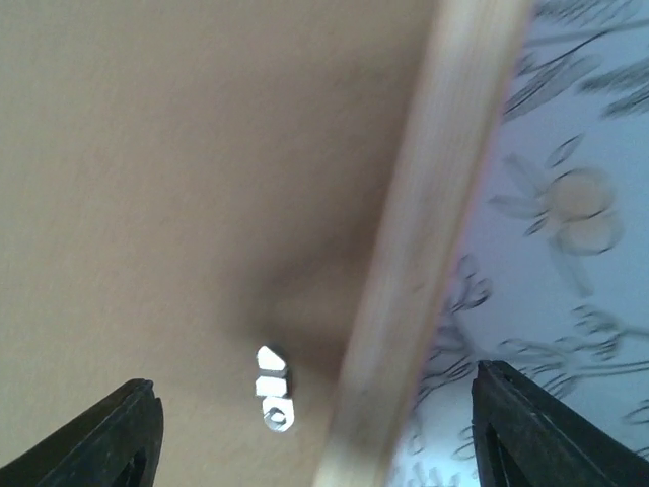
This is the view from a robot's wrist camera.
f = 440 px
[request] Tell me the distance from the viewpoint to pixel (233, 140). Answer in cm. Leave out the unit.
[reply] 11.5
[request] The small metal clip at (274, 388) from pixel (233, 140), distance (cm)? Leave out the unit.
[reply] 6.8
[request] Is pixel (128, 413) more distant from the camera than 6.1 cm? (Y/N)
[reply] Y
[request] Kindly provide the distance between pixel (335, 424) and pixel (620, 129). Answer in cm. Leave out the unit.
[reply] 8.8
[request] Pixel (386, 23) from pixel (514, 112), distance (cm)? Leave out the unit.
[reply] 3.4
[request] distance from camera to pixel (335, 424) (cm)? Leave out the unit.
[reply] 10.7
